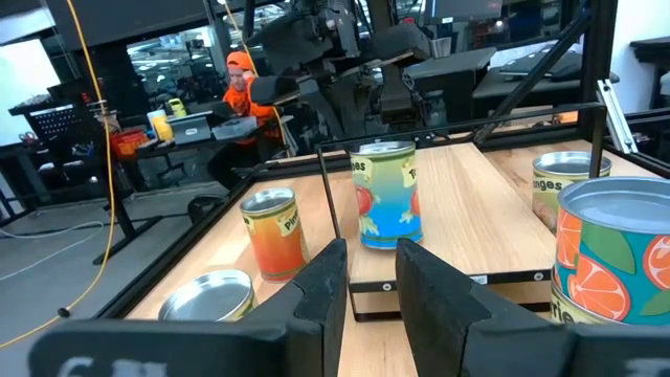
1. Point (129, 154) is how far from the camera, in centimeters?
191.9 centimeters
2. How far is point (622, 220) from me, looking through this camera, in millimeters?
160 millimeters
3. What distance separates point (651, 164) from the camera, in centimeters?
51.5 centimeters
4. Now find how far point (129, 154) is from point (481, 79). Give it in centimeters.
185.3 centimeters
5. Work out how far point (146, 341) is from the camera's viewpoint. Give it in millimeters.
36 millimeters
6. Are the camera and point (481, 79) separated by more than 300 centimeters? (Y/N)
N
